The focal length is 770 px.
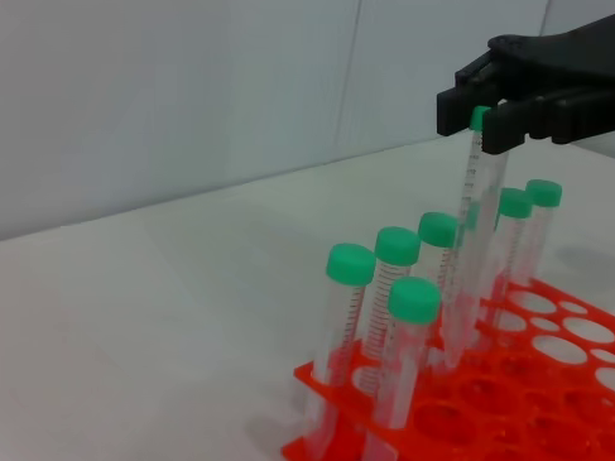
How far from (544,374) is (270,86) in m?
0.385

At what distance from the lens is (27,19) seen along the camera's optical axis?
49.9 centimetres

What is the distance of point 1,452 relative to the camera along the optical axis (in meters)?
0.363

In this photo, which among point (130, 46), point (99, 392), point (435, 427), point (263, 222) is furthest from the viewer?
point (263, 222)

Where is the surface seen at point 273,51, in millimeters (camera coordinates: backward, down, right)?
(-669, -157, -30)

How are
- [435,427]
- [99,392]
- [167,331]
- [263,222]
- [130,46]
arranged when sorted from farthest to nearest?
[263,222], [130,46], [167,331], [99,392], [435,427]

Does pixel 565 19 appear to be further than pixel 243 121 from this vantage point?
Yes

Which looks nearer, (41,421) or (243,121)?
(41,421)

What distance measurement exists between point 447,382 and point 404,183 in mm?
422

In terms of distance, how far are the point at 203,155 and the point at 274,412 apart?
0.301 meters

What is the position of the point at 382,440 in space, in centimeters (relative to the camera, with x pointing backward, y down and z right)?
(-33.3, 9.0, 3.2)

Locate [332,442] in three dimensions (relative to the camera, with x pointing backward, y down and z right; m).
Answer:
(-0.372, 0.101, 0.012)

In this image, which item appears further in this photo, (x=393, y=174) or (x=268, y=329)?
(x=393, y=174)

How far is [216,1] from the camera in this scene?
601mm

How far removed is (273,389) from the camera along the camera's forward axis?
1.436 ft

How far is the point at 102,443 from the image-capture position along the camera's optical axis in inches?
14.92

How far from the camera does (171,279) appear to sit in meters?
0.532

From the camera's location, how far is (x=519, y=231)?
1.437 ft

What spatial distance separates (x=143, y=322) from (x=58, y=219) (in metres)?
0.151

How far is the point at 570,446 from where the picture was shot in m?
0.354

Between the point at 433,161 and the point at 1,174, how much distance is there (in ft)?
1.579

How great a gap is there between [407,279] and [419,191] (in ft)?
1.490

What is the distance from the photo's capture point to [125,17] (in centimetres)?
55.0
